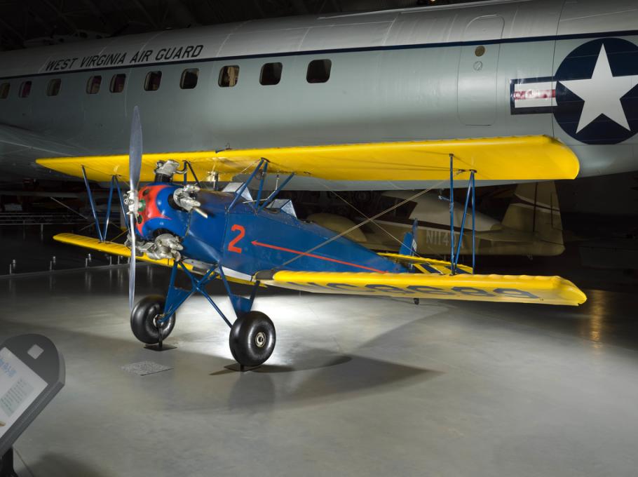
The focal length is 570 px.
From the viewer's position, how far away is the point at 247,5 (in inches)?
738

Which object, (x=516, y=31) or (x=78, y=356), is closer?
(x=78, y=356)

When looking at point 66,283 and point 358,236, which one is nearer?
point 66,283

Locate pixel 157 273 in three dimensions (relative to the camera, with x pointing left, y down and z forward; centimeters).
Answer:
(314, 67, 1102)

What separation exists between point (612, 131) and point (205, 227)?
4503 mm

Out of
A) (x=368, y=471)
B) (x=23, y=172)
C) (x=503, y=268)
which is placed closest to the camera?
(x=368, y=471)

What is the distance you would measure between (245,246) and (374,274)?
1.35m

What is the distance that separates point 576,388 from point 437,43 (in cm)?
443

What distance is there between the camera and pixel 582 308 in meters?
8.31

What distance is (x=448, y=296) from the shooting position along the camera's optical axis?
16.5 ft

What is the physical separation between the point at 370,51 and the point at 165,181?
366 centimetres

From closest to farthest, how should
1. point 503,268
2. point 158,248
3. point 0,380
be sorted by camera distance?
point 0,380, point 158,248, point 503,268

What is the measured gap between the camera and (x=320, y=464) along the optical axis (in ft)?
10.7

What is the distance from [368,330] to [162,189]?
10.2 ft

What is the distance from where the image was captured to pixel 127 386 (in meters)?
4.57

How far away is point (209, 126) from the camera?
28.3ft

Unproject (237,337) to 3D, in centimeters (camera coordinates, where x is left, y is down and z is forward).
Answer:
(72, 87, 498)

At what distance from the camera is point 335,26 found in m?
7.95

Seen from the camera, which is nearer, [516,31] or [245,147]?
[516,31]

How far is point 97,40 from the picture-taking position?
10641 millimetres

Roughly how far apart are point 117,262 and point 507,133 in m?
8.55

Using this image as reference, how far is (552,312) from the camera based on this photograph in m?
8.13

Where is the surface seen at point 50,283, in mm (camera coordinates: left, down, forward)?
(4448, 750, 9406)
